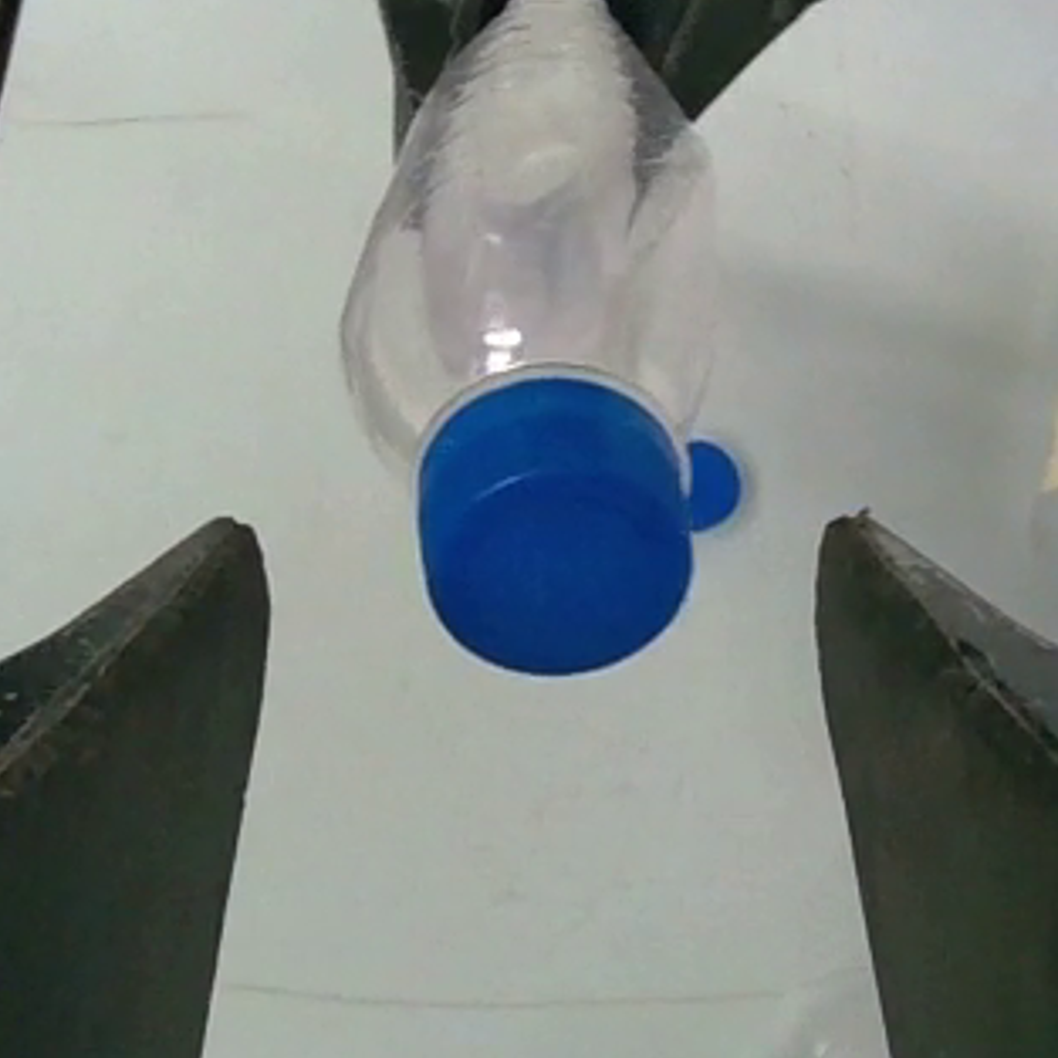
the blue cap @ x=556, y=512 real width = 3 cm.
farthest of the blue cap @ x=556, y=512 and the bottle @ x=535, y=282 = The bottle.
